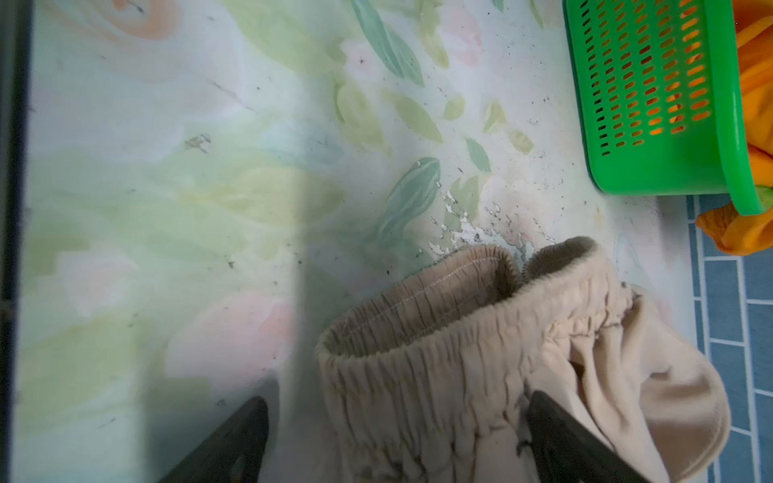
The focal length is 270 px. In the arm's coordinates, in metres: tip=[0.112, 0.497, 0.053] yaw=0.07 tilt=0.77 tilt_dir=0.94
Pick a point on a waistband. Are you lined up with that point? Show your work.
Waistband: at (440, 342)
Spot straight below the gripper: (389, 406)
Offset right in the image: about 0.008 m
Offset up in the image: about 0.023 m
Image right, in the arm's axes = (cos(yaw), sin(yaw)) = (cos(0.07), sin(0.07)) = (0.998, 0.070)
Image up, in the arm's axes = (-sin(yaw), cos(yaw)) = (-0.070, 0.998)
Move = offset right * image right + offset up * image up = 0.008 * (0.998, 0.070) + 0.023 * (-0.070, 0.998) = (0.006, 0.024) m
Target = tip + move = (0.112, 0.497) + (0.006, 0.024) = (0.118, 0.521) m
Distance to move = sqrt(0.006^2 + 0.024^2) = 0.025 m
Lined up (within 0.02 m)? 0.025 >= 0.02, so no
